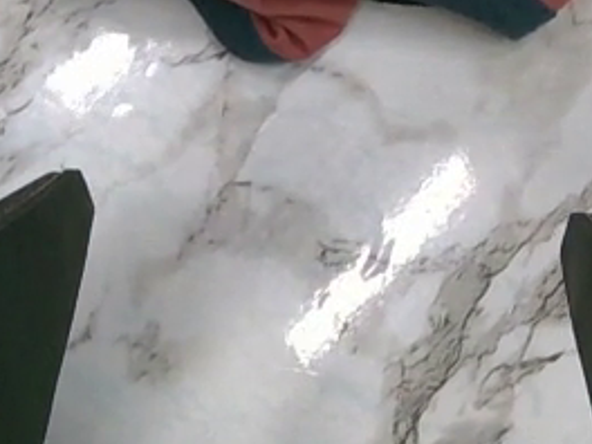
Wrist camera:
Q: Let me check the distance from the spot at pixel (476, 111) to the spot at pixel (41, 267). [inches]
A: 7.0 inches
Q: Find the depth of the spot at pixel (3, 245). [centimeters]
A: 12.7 centimeters
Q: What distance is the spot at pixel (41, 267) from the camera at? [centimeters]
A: 13.6 centimeters
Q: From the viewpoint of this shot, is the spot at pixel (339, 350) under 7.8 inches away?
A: nope
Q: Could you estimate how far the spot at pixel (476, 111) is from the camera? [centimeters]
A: 28.0 centimeters
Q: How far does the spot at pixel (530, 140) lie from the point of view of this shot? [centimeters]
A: 28.5 centimeters
